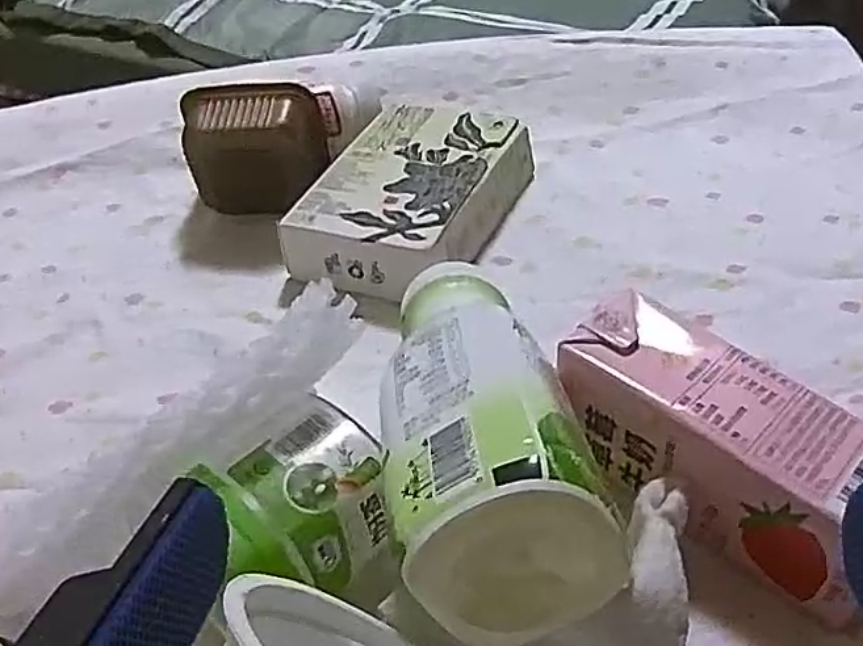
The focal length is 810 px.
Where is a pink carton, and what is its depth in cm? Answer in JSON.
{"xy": [769, 461], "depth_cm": 21.6}
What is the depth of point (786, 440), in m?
0.220
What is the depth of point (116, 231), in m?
0.378
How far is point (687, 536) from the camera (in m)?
0.250
